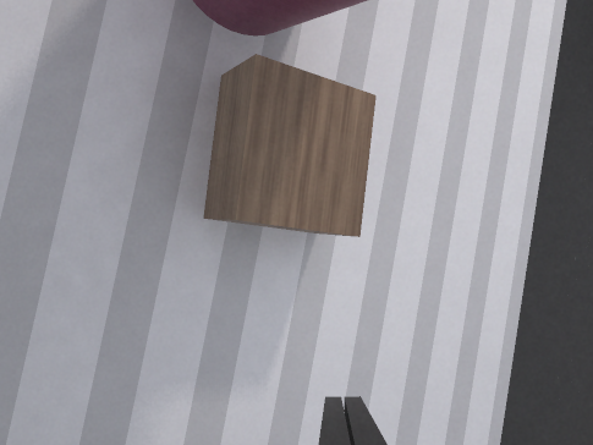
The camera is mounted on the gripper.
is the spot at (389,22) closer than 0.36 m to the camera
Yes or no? yes
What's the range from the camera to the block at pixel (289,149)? 0.178 m
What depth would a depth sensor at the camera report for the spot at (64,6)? 0.168 m
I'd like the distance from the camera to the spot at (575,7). 1.463 m
